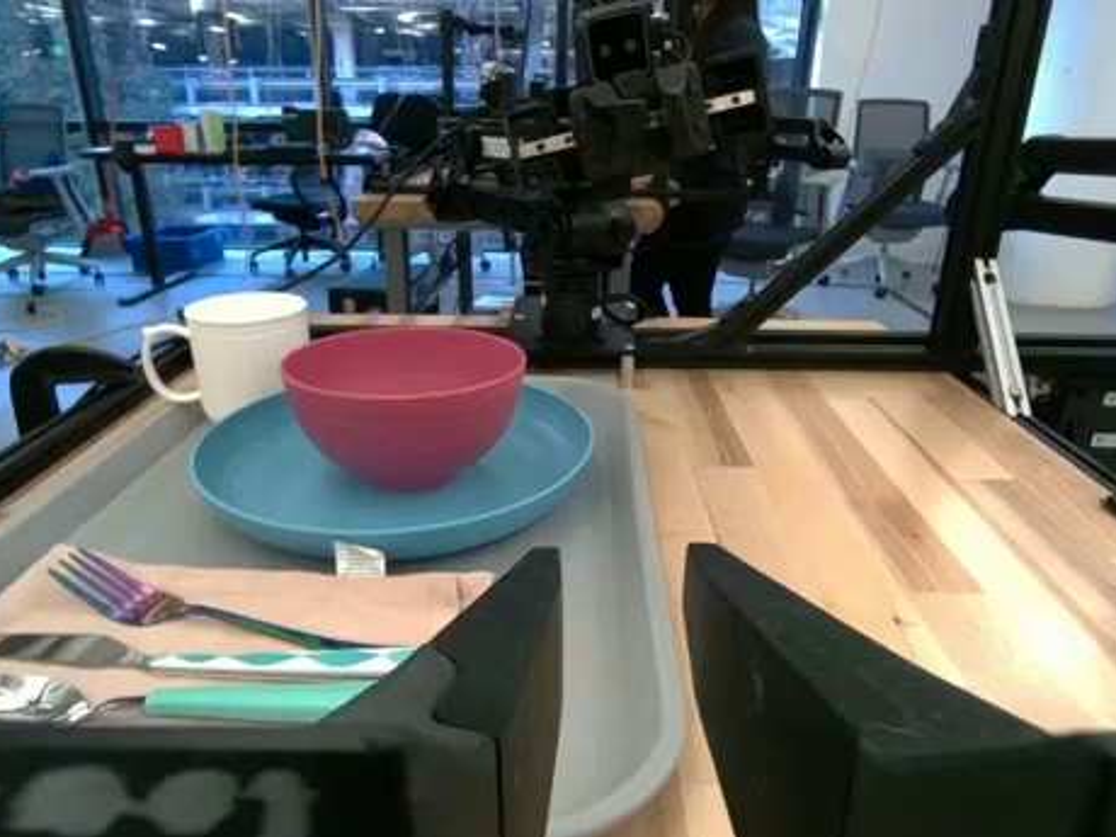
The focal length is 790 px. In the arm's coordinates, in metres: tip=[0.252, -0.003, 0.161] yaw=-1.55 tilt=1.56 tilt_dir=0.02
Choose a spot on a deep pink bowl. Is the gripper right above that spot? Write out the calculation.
Deep pink bowl: pixel (403, 399)
Going straight down, the gripper lands: below the picture
Gap right in the picture ≈ -0.093 m
Gap up in the picture ≈ 0.304 m
Picture right, in the arm's axes = (cos(yaw), sin(yaw)) = (cos(-1.55), sin(-1.55)) = (0.021, -1.000)
Picture up, in the arm's axes = (-sin(yaw), cos(yaw)) = (1.000, 0.021)
Move = gap right × picture right + gap up × picture up = -0.093 × (0.021, -1.000) + 0.304 × (1.000, 0.021) = (0.302, 0.099) m
Target = tip + move = (0.252, -0.003) + (0.302, 0.099) = (0.554, 0.096) m
Distance to move = √(0.302² + 0.099²) = 0.318 m
Lined up (within 0.02 m)? 0.318 ≥ 0.02, so no
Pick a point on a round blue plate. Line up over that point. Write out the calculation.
Round blue plate: pixel (503, 474)
Going straight down, the gripper lands: below the picture
Gap right in the picture ≈ -0.046 m
Gap up in the picture ≈ 0.380 m
Picture right, in the arm's axes = (cos(yaw), sin(yaw)) = (cos(-1.55), sin(-1.55)) = (0.021, -1.000)
Picture up, in the arm's axes = (-sin(yaw), cos(yaw)) = (1.000, 0.021)
Move = gap right × picture right + gap up × picture up = -0.046 × (0.021, -1.000) + 0.380 × (1.000, 0.021) = (0.379, 0.054) m
Target = tip + move = (0.252, -0.003) + (0.379, 0.054) = (0.631, 0.051) m
Distance to move = √(0.379² + 0.054²) = 0.383 m
Lined up before moving (within 0.02 m)? 0.383 ≥ 0.02, so no
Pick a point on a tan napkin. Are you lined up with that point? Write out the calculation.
Tan napkin: pixel (423, 590)
Going straight down, the gripper lands: below the picture
Gap right in the picture ≈ -0.076 m
Gap up in the picture ≈ 0.242 m
Picture right, in the arm's axes = (cos(yaw), sin(yaw)) = (cos(-1.55), sin(-1.55)) = (0.021, -1.000)
Picture up, in the arm's axes = (-sin(yaw), cos(yaw)) = (1.000, 0.021)
Move = gap right × picture right + gap up × picture up = -0.076 × (0.021, -1.000) + 0.242 × (1.000, 0.021) = (0.240, 0.081) m
Target = tip + move = (0.252, -0.003) + (0.240, 0.081) = (0.492, 0.078) m
Distance to move = √(0.240² + 0.081²) = 0.253 m
Lined up (within 0.02 m)? 0.253 ≥ 0.02, so no
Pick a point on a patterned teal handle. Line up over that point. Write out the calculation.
Patterned teal handle: pixel (277, 663)
Going straight down, the gripper lands: below the picture
Gap right in the picture ≈ -0.131 m
Gap up in the picture ≈ 0.189 m
Picture right, in the arm's axes = (cos(yaw), sin(yaw)) = (cos(-1.55), sin(-1.55)) = (0.021, -1.000)
Picture up, in the arm's axes = (-sin(yaw), cos(yaw)) = (1.000, 0.021)
Move = gap right × picture right + gap up × picture up = -0.131 × (0.021, -1.000) + 0.189 × (1.000, 0.021) = (0.186, 0.135) m
Target = tip + move = (0.252, -0.003) + (0.186, 0.135) = (0.438, 0.132) m
Distance to move = √(0.186² + 0.135²) = 0.230 m
Lined up before moving (within 0.02 m)? 0.230 ≥ 0.02, so no
